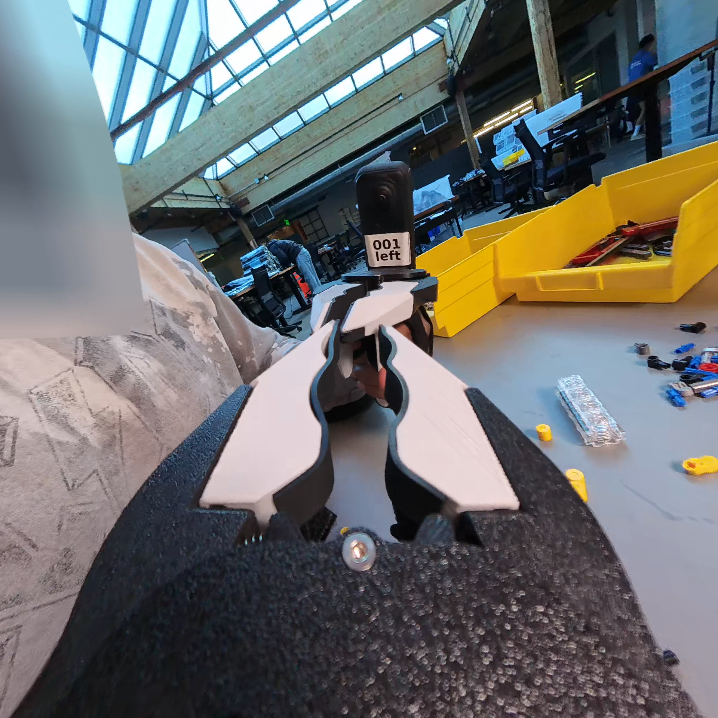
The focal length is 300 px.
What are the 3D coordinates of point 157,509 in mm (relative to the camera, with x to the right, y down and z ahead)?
(-41, 31, 62)

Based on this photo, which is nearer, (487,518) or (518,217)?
(487,518)

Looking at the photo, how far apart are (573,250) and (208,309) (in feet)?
1.899

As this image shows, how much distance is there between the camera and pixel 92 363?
0.221 metres

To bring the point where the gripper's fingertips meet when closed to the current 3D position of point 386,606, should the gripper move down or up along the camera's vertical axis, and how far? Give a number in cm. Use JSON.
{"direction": "down", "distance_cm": 5.2}

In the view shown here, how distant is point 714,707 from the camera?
111 mm

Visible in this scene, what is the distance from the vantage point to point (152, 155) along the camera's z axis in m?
4.730

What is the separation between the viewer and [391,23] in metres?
3.961

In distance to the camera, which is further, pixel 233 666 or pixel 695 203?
pixel 695 203

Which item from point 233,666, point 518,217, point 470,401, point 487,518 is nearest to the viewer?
point 233,666

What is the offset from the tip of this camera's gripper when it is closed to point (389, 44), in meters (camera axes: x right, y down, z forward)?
(0.416, -4.229, 3.909)

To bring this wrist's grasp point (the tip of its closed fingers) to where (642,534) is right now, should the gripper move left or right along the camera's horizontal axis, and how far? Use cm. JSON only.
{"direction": "right", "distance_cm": 15.4}

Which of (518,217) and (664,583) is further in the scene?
(518,217)

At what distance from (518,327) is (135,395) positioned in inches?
17.33

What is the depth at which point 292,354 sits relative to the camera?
11.1 cm

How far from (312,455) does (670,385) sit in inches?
11.63

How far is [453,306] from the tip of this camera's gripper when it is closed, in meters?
0.345

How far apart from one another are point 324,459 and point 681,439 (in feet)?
0.838

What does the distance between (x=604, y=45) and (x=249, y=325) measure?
770.2cm

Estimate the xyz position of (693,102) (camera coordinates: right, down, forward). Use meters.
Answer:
(4.348, -3.332, 3.915)

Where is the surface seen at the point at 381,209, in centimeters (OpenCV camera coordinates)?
(1.9, -12.2, 24.7)

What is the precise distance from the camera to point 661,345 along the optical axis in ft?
0.906

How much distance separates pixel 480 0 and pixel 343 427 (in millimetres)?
6925

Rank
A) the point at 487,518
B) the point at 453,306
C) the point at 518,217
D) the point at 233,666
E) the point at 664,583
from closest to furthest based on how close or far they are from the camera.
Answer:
the point at 233,666
the point at 487,518
the point at 664,583
the point at 453,306
the point at 518,217

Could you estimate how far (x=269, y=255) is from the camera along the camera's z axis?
4215 mm

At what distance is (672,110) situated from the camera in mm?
4136

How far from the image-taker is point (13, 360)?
7.18 inches
